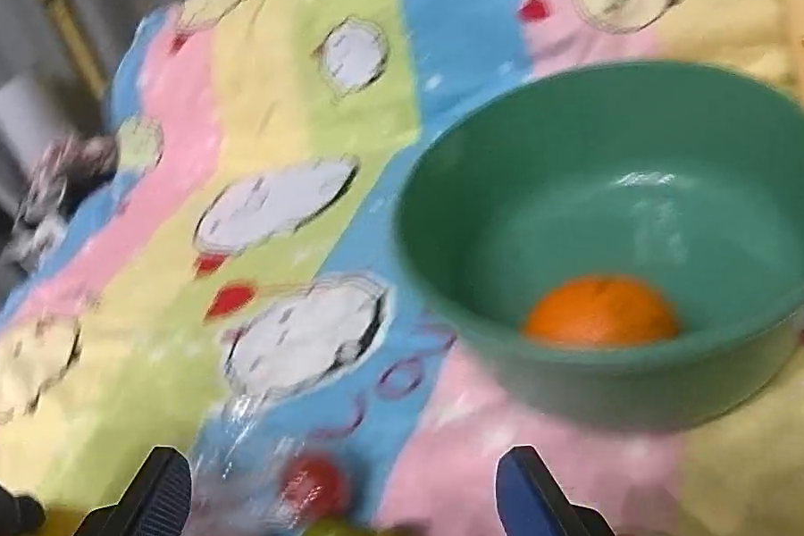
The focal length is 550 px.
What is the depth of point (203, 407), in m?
0.314
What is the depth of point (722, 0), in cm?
31.5
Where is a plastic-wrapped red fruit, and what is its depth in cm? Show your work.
Position in the image: (312, 481)
Edges: (279, 494), (347, 477)
Span in pixels = sqrt((347 - 279)^2 + (494 - 477)^2) = 70 px
True span: about 2.9 cm
Depth = focal length * true span / span in pixels = 550 * 2.9 / 70 = 22.8 cm
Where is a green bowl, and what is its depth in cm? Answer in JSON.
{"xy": [689, 178], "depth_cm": 26.1}
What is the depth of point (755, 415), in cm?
17.1
